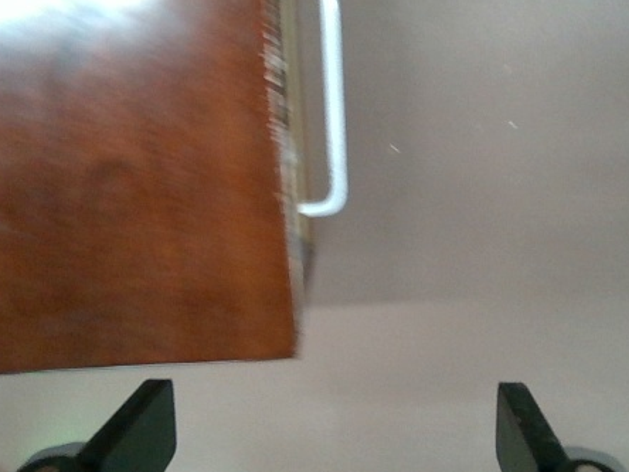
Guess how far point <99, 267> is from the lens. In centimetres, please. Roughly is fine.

36 cm

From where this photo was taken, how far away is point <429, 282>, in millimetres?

576 mm

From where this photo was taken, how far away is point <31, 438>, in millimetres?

665 mm

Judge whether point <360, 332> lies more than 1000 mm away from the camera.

no

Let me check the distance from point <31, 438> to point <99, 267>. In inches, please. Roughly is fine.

16 in

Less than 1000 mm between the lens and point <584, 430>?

yes

